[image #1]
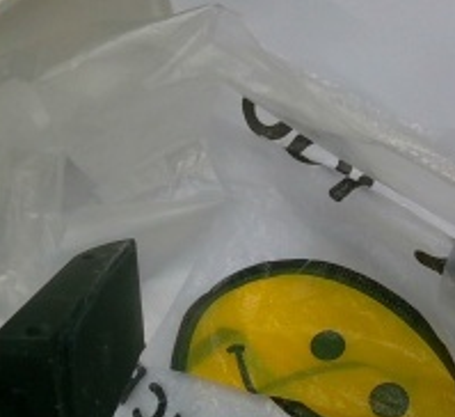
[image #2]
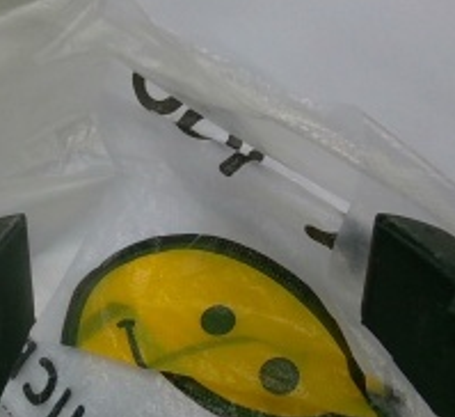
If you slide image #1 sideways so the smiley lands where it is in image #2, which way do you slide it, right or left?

Left.

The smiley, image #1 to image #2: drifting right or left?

Left.

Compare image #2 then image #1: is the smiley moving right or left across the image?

Right.

